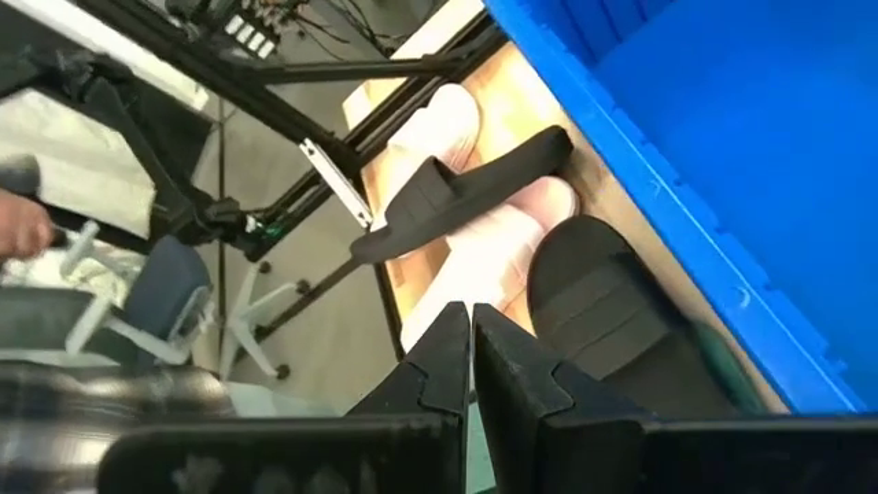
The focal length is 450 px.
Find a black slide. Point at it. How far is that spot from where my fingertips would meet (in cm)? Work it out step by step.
Where the fingertips would meet: at (481, 320), depth: about 10.9 cm
Black slide: at (443, 199), depth: about 45.4 cm
Forward = object depth - fingertip depth = 45.4 - 10.9 = 34.5 cm
Right of the fingertips: about -0.4 cm
Down from the fingertips: about -6.3 cm
Total distance = sqrt(forward^2 + right^2 + down^2) = sqrt(34.5^2 + (-0.4)^2 + (-6.3)^2) = 35.1 cm
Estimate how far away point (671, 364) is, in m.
0.314
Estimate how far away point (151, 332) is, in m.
1.638
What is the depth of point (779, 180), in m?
0.361
